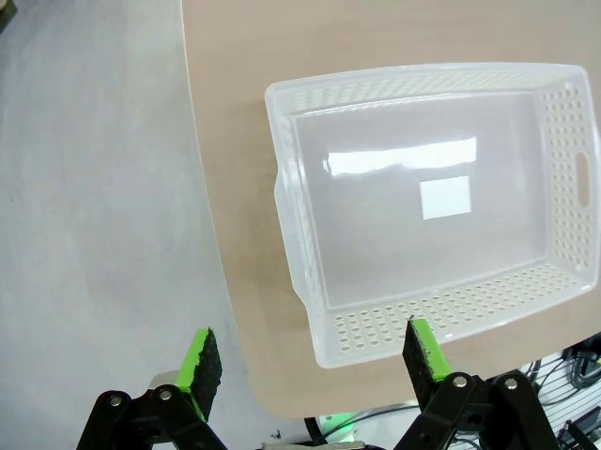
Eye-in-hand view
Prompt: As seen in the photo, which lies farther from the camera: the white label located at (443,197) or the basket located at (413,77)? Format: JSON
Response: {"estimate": "white label"}

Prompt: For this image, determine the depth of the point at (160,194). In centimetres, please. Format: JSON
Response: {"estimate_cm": 108.3}

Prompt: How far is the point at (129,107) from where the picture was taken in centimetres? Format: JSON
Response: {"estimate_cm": 102.6}

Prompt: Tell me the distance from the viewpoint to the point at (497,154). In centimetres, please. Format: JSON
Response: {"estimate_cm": 29.2}

